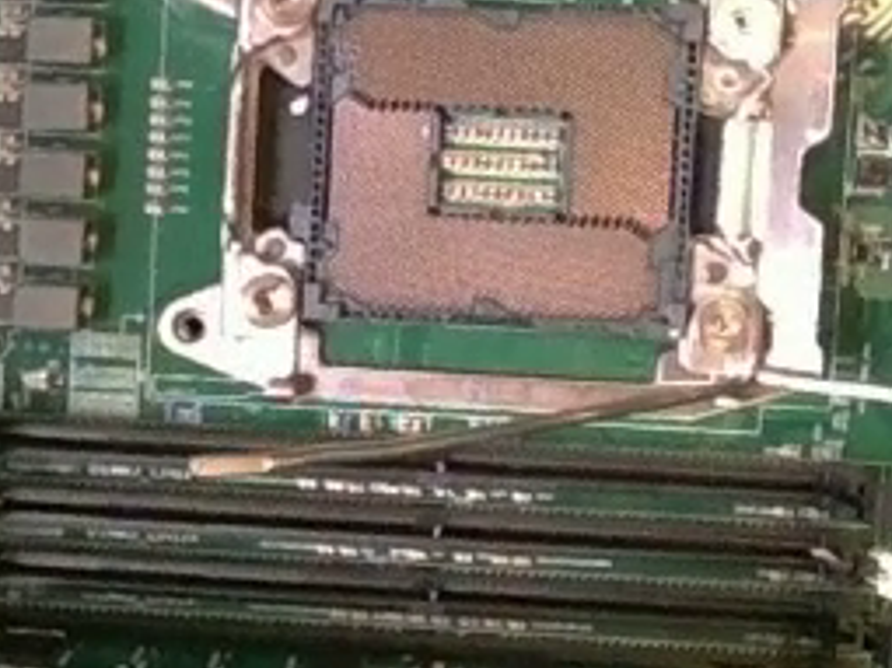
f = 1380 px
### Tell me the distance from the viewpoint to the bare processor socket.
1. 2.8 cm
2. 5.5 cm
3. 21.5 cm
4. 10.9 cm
3

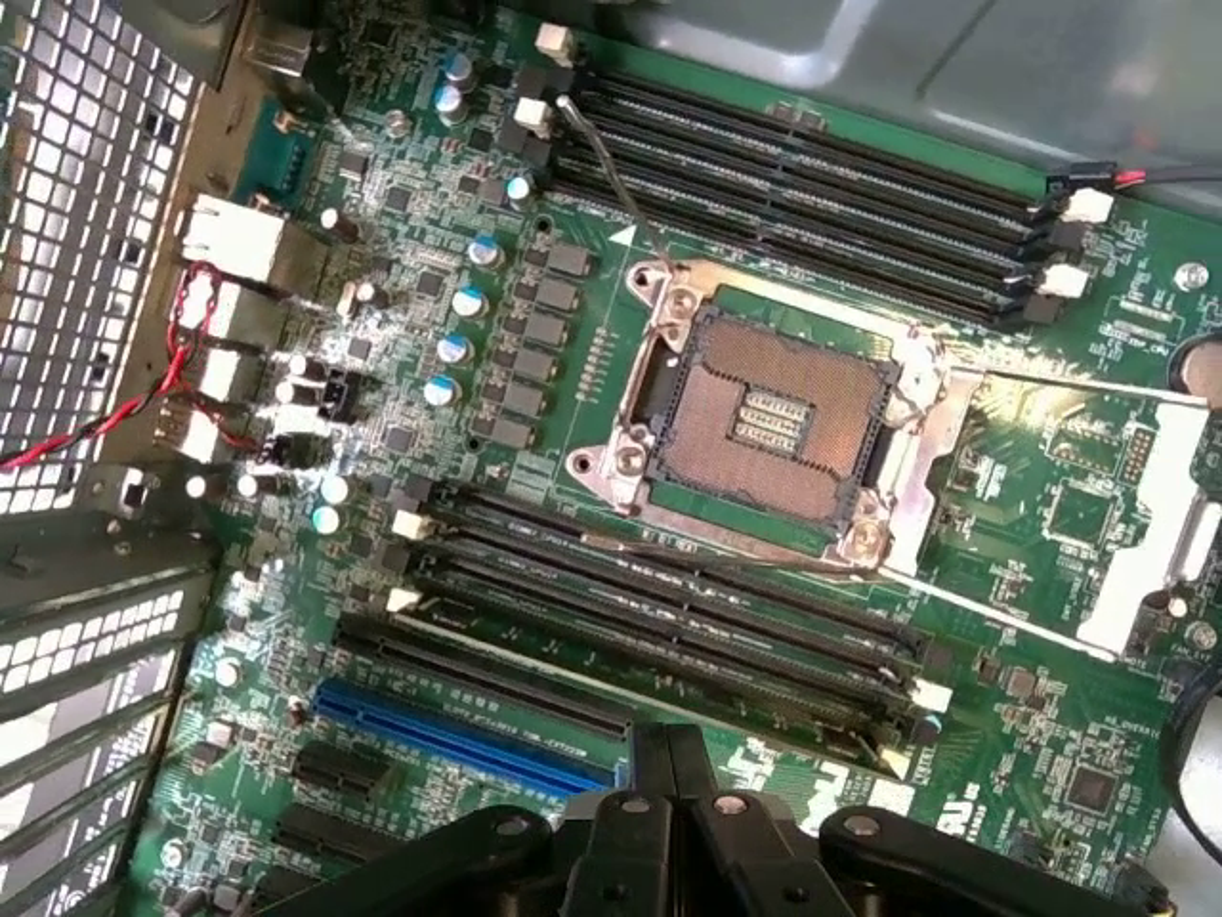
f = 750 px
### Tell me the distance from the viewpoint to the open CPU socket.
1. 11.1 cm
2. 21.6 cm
2

